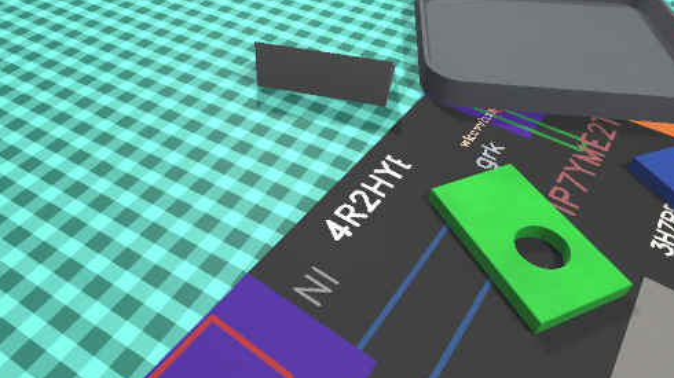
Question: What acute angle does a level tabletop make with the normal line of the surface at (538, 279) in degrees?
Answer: 90 degrees

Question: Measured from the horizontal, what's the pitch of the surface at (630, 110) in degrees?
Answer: 90 degrees

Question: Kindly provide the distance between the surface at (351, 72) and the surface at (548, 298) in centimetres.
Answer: 23cm

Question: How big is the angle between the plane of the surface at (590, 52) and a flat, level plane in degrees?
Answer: 0 degrees

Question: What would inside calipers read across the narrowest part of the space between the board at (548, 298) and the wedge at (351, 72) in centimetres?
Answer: 11cm

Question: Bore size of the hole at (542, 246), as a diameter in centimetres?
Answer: 3cm

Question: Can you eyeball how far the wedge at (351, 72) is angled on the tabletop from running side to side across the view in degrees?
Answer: 12 degrees

